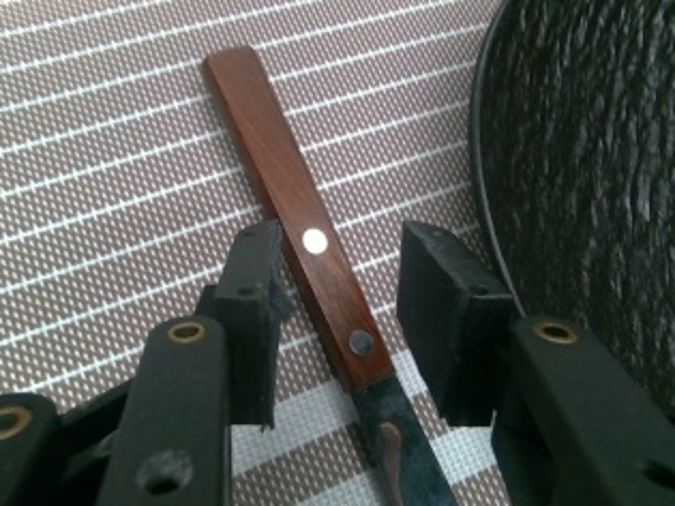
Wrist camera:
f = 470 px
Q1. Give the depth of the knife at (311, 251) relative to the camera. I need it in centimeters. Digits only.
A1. 11.6

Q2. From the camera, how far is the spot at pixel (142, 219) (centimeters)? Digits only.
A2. 11.9

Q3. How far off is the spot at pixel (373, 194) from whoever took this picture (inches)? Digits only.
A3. 5.3

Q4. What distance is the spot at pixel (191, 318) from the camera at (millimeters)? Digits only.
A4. 71

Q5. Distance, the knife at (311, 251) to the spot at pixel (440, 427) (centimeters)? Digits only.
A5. 5.5

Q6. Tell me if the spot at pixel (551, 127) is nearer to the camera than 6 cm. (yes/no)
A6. no

